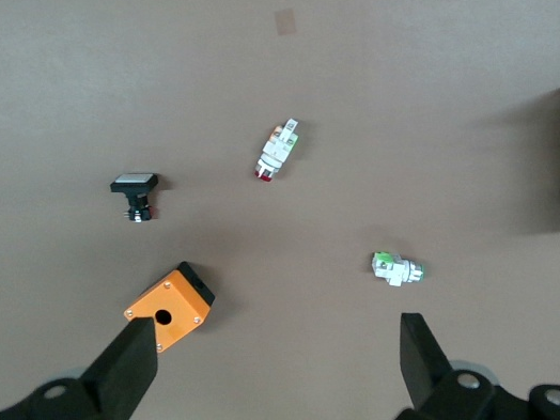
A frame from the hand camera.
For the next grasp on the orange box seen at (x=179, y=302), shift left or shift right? Left
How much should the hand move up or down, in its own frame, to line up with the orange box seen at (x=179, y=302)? 13.5 cm down
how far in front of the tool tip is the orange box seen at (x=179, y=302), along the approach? 33.6 cm
